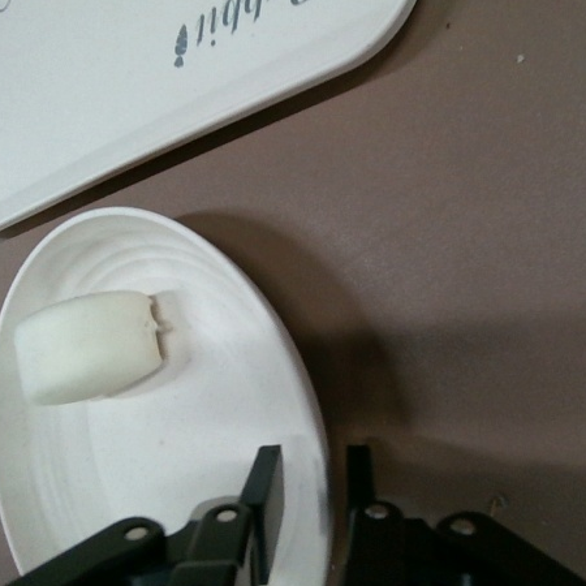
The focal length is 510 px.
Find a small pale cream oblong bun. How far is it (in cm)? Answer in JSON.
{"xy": [86, 347], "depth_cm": 18.3}
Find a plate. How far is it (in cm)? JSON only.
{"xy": [167, 446], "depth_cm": 19.7}
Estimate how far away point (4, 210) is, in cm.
27.0
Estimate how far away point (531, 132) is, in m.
0.14
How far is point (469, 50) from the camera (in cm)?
14.6
